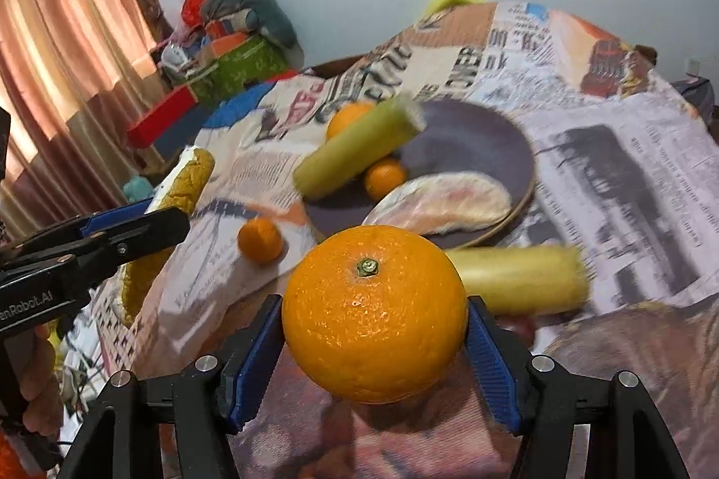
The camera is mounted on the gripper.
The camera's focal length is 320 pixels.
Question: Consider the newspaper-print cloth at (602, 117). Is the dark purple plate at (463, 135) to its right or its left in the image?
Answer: Left

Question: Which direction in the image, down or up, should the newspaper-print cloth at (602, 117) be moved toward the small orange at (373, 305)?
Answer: Down

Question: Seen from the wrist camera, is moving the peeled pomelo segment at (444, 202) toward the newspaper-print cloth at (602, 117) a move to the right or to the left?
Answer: Right

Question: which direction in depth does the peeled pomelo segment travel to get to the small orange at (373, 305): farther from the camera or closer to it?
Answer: Closer

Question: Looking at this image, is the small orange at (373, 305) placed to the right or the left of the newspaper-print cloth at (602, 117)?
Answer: Left

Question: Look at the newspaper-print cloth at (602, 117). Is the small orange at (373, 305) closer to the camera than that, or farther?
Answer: Closer

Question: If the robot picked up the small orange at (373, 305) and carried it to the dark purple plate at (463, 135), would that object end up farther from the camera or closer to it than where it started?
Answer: Farther

